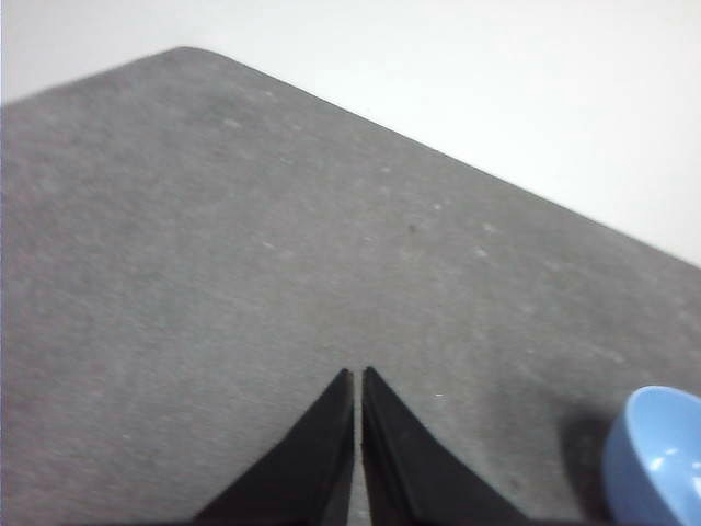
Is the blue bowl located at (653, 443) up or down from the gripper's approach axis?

Shift down.

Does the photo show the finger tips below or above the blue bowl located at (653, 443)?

The finger tips appear above the blue bowl located at (653, 443) in the photo.

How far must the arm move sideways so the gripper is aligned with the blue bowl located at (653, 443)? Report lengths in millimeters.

Estimate: 185 millimeters to the right.

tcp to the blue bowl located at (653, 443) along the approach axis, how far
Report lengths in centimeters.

About 15.0 centimeters.

